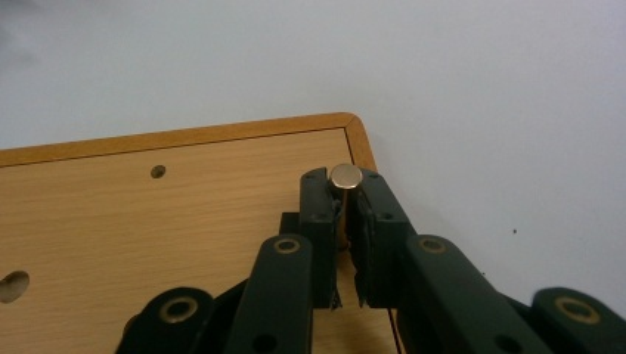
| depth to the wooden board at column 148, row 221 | 116 mm. |
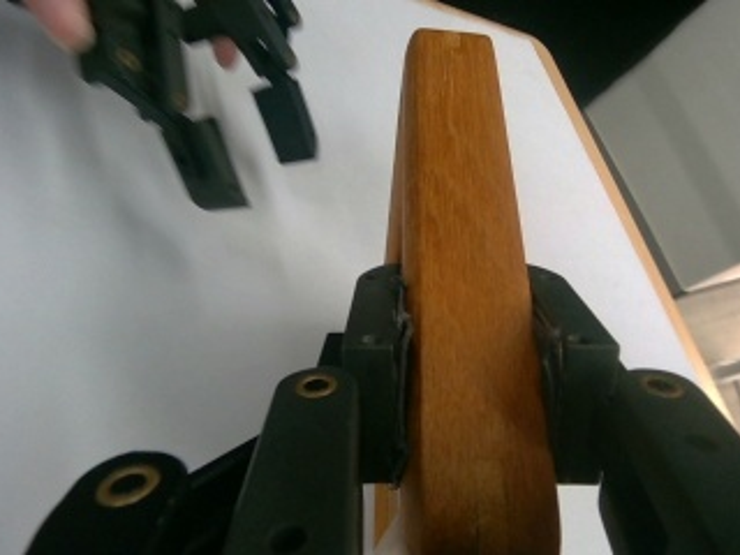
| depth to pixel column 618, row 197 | 471 mm. |
